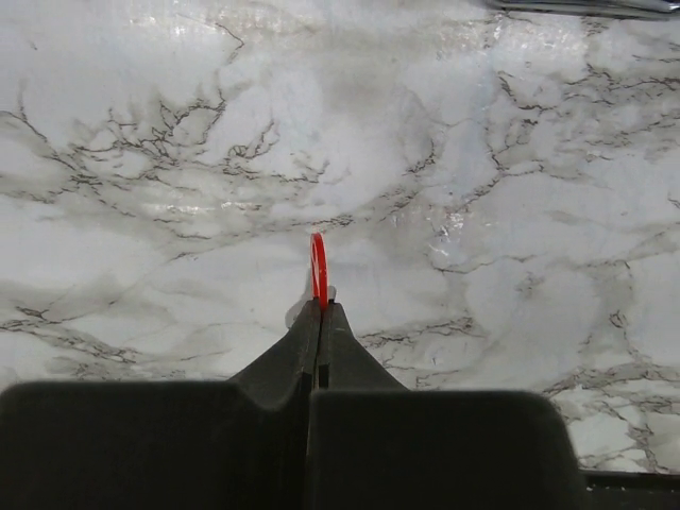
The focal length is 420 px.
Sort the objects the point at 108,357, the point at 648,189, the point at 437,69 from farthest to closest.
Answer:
the point at 108,357
the point at 648,189
the point at 437,69

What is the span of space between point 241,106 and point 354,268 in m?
0.10

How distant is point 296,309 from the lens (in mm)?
239

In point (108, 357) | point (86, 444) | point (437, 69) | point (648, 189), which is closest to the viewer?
point (86, 444)

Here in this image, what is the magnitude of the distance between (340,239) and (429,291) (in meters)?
0.06

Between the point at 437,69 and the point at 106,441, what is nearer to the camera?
the point at 106,441

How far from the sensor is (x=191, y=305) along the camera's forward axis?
237mm

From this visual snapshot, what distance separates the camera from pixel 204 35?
0.598 feet

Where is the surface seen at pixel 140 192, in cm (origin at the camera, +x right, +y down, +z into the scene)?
(-10.3, -3.4, 21.1)

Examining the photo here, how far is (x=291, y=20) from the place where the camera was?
0.592ft

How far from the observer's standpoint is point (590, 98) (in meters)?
0.19

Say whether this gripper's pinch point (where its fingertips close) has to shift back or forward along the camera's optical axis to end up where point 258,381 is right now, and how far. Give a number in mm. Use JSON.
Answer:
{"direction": "back", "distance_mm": 70}

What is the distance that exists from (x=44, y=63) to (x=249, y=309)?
0.500 ft

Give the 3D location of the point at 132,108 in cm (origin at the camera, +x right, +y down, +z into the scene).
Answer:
(-9.9, -7.1, 19.4)

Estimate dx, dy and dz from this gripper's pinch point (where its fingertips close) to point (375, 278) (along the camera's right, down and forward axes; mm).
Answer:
(25, -8, 82)

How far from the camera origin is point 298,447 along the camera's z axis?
0.05 m

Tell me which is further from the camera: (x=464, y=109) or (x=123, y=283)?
(x=123, y=283)

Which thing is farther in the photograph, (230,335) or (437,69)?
(230,335)

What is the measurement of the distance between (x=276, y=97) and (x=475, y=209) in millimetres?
114

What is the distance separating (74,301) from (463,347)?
228 millimetres

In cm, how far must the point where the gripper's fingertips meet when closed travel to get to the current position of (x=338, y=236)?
7.8

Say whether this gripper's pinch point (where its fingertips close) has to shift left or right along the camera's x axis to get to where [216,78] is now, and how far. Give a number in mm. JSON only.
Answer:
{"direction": "left", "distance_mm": 52}

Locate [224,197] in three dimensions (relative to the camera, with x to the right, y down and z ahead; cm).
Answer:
(-6.0, -3.2, 21.2)

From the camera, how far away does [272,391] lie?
0.242 feet

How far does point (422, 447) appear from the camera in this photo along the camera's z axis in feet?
0.10

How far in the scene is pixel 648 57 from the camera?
0.19 metres

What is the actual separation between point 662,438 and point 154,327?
0.34 m
